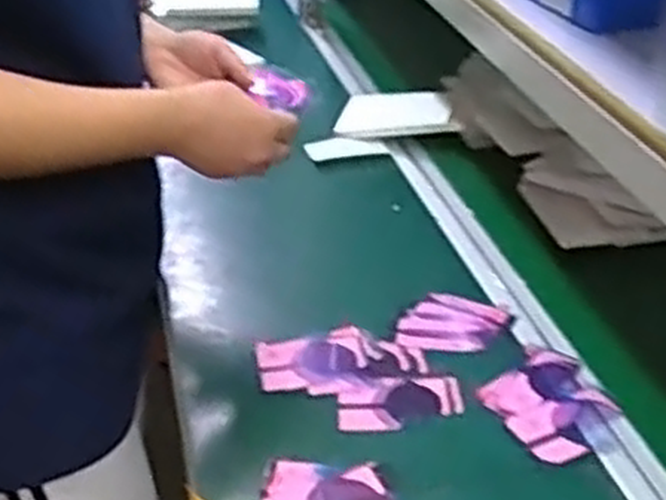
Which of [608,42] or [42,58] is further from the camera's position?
[608,42]

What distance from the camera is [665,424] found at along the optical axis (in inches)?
30.68

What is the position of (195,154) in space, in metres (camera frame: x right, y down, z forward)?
(-0.106, -0.074, 0.751)

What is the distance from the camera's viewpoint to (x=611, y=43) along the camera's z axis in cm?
77.5

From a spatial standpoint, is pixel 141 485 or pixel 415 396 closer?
pixel 415 396

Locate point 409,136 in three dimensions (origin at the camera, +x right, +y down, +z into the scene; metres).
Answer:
(0.091, -0.134, 1.147)

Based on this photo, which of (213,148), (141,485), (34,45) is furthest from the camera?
(141,485)

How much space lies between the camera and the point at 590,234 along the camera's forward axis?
3.144 feet

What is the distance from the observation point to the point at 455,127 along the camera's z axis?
113.2 centimetres

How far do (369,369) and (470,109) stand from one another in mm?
443

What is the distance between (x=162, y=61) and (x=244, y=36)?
610 mm

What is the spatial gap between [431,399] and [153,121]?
304mm

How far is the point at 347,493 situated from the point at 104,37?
378 mm

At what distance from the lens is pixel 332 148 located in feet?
3.731

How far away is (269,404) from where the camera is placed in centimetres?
77.6

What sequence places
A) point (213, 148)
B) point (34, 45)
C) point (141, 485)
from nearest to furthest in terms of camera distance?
1. point (34, 45)
2. point (213, 148)
3. point (141, 485)

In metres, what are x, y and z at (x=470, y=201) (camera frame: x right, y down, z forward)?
(0.149, -0.052, 1.046)

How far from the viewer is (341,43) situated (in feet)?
4.738

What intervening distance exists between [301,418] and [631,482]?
0.251 meters

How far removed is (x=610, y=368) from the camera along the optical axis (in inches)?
32.92

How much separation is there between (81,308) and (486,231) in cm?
43.0

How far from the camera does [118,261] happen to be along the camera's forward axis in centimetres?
78.2
